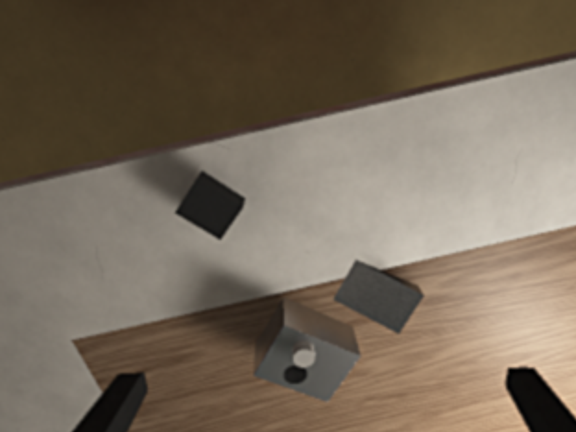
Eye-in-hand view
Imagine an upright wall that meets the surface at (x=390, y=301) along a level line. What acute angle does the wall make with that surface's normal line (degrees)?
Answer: 15
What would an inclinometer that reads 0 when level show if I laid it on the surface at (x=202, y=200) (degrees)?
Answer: 0
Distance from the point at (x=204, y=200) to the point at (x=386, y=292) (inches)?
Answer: 7
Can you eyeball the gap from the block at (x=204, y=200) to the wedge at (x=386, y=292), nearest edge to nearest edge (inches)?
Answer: 4
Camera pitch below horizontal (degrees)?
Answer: 70
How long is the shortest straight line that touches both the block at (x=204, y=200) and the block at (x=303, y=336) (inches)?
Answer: 3
